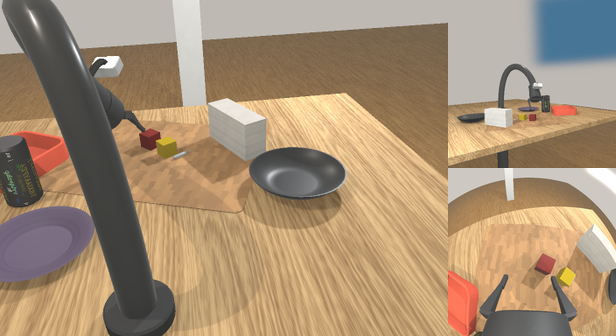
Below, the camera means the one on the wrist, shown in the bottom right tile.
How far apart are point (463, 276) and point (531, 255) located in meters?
0.22

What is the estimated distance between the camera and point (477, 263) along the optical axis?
6.85 inches

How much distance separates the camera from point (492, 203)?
1.41m

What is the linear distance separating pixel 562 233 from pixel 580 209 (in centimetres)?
30.5

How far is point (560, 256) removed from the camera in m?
0.21

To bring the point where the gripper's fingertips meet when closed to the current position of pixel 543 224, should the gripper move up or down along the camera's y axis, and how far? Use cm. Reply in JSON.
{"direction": "up", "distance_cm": 14.0}

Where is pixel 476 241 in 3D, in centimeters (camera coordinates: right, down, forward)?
(-18.3, -3.4, 20.0)

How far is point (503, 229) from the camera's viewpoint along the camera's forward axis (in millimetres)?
226

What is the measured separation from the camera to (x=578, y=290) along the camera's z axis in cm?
17.3

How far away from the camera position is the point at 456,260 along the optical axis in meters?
0.17

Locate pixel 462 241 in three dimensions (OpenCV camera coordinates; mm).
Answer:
(-259, -40, 194)

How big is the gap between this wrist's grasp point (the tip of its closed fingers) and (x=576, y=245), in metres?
0.20

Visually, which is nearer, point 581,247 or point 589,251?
point 589,251

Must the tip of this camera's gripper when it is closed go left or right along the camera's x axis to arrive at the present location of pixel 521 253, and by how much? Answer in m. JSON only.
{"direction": "left", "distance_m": 0.024}

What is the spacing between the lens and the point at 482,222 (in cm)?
23.2

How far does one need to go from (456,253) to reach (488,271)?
0.535ft

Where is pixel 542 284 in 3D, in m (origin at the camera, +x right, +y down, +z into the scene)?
(0.026, 0.079, 0.174)

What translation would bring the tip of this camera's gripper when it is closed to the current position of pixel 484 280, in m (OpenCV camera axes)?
(-0.118, 0.030, 0.032)

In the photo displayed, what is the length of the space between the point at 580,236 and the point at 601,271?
6.33 inches

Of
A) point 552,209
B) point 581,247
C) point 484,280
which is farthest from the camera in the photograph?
point 552,209

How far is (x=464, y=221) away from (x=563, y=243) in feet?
6.53

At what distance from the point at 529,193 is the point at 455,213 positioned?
2.41 metres

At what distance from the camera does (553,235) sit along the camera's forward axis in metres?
0.23

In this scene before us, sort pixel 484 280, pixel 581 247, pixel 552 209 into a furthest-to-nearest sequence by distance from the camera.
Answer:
1. pixel 552 209
2. pixel 581 247
3. pixel 484 280

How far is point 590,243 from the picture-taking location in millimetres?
179
